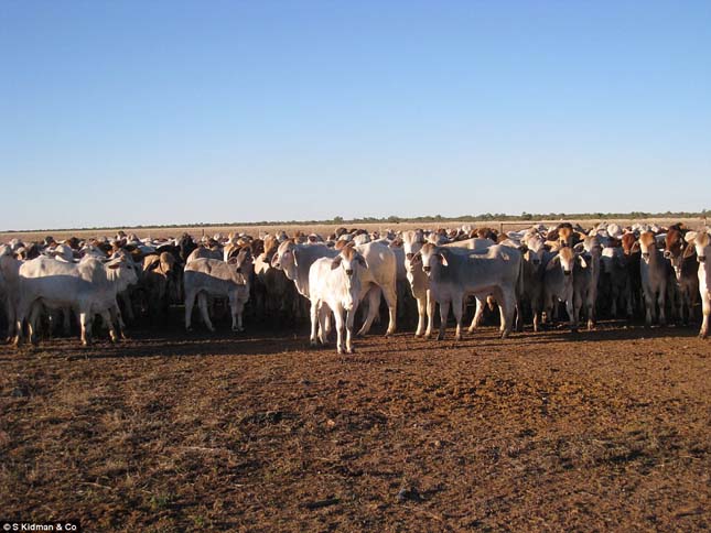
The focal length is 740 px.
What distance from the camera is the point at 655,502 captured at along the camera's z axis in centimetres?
685

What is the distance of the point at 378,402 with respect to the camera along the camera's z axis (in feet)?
33.7

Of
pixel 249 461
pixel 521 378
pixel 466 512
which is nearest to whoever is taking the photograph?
pixel 466 512

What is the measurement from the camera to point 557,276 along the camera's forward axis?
56.7 ft

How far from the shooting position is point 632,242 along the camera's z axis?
2125cm

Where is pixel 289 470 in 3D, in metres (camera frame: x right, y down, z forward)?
(-0.69, 2.14, 7.71)

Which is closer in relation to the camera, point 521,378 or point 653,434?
point 653,434

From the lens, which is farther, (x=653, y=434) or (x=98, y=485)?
(x=653, y=434)

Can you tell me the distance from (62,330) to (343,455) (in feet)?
40.2

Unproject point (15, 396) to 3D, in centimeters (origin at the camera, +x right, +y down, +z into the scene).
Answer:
(-487, 188, 1056)

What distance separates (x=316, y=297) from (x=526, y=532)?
962cm

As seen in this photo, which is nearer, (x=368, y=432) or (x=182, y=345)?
(x=368, y=432)

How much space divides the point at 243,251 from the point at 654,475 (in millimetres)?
13046

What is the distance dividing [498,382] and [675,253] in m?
8.16

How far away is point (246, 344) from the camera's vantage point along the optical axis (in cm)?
1606

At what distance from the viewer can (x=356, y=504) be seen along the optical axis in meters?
6.90

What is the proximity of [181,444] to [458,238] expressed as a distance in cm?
1746

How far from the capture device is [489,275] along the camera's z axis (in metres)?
16.1

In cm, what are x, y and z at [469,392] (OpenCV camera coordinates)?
(167, 186, 1085)

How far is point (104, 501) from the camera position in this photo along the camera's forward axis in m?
6.86

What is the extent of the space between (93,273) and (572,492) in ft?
37.9

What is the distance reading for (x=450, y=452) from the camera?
8.27 metres

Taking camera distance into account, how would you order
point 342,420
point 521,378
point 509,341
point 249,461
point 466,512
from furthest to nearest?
point 509,341 > point 521,378 > point 342,420 > point 249,461 > point 466,512
